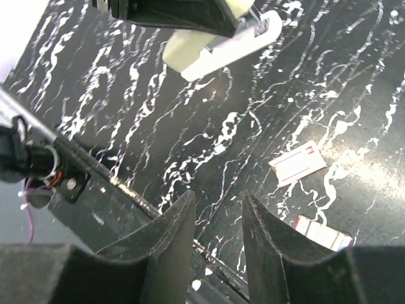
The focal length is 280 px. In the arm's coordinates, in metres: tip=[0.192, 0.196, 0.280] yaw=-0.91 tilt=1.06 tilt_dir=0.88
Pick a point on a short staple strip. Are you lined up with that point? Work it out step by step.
Short staple strip: pixel (322, 232)
Spot straight below the gripper: (289, 201)
Offset right in the picture ≈ 0.042 m
Offset up in the picture ≈ -0.040 m
Picture right, in the arm's axes = (cos(yaw), sin(yaw)) = (cos(-0.91), sin(-0.91)) = (0.614, -0.790)
Picture up, in the arm's axes = (-sin(yaw), cos(yaw)) = (0.790, 0.614)
Move = offset right * picture right + offset up * picture up = 0.042 * (0.614, -0.790) + (-0.040) * (0.790, 0.614) = (-0.006, -0.058) m
Goal = tip + move = (0.192, 0.196) + (-0.006, -0.058) = (0.186, 0.138) m
Distance to move = sqrt((-0.006)^2 + (-0.058)^2) = 0.058 m
Lined up (within 0.02 m)? 0.058 >= 0.02, so no
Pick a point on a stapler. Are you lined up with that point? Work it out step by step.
Stapler: pixel (225, 45)
Spot straight below the gripper: (289, 201)
Offset right in the picture ≈ -0.018 m
Offset up in the picture ≈ 0.123 m
Picture right, in the arm's axes = (cos(yaw), sin(yaw)) = (cos(-0.91), sin(-0.91)) = (0.614, -0.790)
Picture up, in the arm's axes = (-sin(yaw), cos(yaw)) = (0.790, 0.614)
Move = offset right * picture right + offset up * picture up = -0.018 * (0.614, -0.790) + 0.123 * (0.790, 0.614) = (0.086, 0.090) m
Goal = tip + move = (0.192, 0.196) + (0.086, 0.090) = (0.278, 0.286) m
Distance to move = sqrt(0.086^2 + 0.090^2) = 0.124 m
Lined up (within 0.02 m)? 0.124 >= 0.02, so no
